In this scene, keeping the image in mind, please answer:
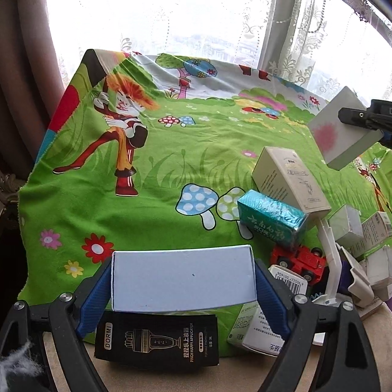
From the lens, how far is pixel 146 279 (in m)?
0.090

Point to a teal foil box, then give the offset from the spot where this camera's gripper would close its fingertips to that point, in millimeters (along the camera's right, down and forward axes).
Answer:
(271, 218), offset (76, -25, 25)

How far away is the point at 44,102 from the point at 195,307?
51.0 centimetres

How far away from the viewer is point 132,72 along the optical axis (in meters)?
0.313

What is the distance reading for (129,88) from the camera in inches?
11.74

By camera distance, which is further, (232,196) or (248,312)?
(232,196)

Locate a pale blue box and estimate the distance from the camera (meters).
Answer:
(182, 277), 0.093 meters

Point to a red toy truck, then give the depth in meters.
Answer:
[299,261], 0.142 meters

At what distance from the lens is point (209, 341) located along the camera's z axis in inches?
3.69

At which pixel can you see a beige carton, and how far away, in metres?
(289, 178), 0.177 metres

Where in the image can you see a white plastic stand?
[330, 259]

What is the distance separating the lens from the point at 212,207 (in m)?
0.204

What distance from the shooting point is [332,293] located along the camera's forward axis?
11.7cm

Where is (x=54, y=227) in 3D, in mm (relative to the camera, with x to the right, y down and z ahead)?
(-129, 27, 132)

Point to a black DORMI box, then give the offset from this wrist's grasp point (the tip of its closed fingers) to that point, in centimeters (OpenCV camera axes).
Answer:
(157, 339), offset (-1.4, 4.7, -3.7)

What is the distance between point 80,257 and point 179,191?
12.8 centimetres

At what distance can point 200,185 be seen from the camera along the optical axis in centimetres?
22.4

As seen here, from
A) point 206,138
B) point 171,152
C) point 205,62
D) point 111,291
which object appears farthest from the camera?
point 205,62

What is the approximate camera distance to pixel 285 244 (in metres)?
0.148

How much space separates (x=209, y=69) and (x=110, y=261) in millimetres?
543

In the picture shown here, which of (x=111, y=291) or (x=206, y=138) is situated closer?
(x=111, y=291)

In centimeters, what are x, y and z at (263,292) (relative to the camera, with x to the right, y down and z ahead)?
(3.7, 5.0, 8.4)

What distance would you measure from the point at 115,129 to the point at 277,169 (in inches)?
8.40
